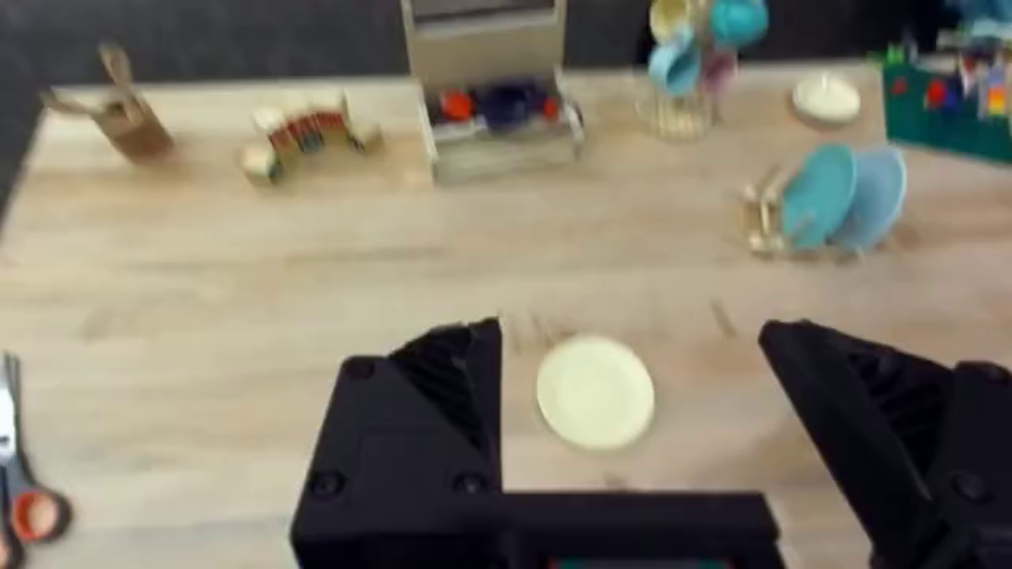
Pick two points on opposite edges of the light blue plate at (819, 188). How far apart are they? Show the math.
True span ≈ 11.0 cm
Edge pixels: (789, 243), (850, 151)
Span in the image = √((850 − 789)² + (243 − 151)²) = 110 px
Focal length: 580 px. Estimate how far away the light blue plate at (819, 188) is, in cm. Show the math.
Distance from the camera = focal length × true span ÷ span in the image = 580 × 11.0 ÷ 110 = 58.0 cm
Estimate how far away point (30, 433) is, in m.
0.54
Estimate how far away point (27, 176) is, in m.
0.68
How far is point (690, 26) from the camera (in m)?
0.64
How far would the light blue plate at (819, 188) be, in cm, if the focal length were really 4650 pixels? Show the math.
Distance from the camera = focal length × true span ÷ span in the image = 4650 × 11.0 ÷ 110 = 465.0 cm
